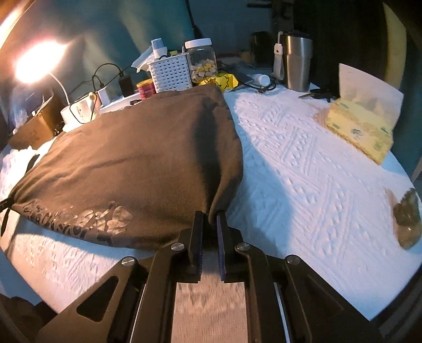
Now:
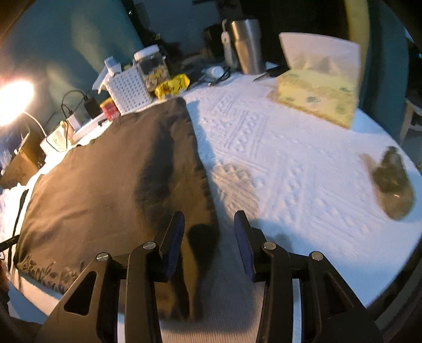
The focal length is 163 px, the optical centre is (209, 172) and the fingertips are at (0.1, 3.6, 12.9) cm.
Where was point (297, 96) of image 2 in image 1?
[343, 125]
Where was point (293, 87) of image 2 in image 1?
[343, 117]
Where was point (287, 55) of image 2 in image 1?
[341, 85]
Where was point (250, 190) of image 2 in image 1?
[305, 204]
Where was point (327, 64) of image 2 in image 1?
[374, 103]
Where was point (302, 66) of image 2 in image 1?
[351, 98]
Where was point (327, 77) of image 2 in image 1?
[372, 115]
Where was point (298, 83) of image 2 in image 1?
[347, 114]
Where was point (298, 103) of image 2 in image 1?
[342, 132]
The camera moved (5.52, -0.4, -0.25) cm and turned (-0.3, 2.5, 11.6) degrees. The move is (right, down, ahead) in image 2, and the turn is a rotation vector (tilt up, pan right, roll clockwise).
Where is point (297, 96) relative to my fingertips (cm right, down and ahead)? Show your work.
Match in image 1: (343, 125)
Lens distortion: too large to triangulate
Depth by eye ≈ 19.0 cm
Right of the camera ≈ 12.6 cm
Down from the camera ≈ -10.8 cm
Offset = (right, down, depth) - fingertips = (12.6, -10.8, 19.0) - (0.1, 3.6, 12.9) = (12.5, -14.4, 6.1) cm
Is that point where the fingertips would close? no
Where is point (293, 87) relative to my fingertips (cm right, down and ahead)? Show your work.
Match in image 1: (343, 117)
Lens distortion: too large to triangulate
Depth by eye ≈ 18.5 cm
Right of the camera ≈ 11.9 cm
Down from the camera ≈ -11.9 cm
Offset = (right, down, depth) - fingertips = (11.9, -11.9, 18.5) - (0.1, 3.6, 12.9) = (11.8, -15.5, 5.6) cm
Is that point where the fingertips would close? no
